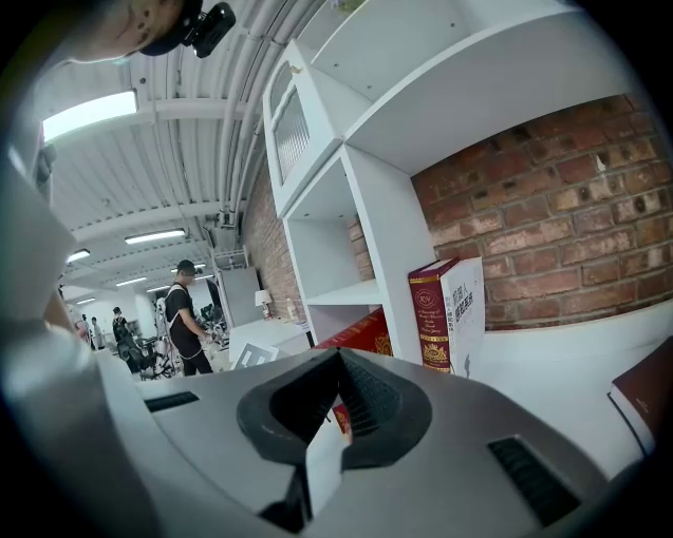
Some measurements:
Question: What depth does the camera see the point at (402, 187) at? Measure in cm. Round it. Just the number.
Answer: 30

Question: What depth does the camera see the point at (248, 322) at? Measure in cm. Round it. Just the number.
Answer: 199

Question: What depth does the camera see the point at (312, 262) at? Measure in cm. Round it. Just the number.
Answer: 45

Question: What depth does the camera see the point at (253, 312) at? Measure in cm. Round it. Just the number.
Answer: 205

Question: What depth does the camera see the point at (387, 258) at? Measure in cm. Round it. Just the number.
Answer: 22

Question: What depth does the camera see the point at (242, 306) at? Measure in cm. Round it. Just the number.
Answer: 199

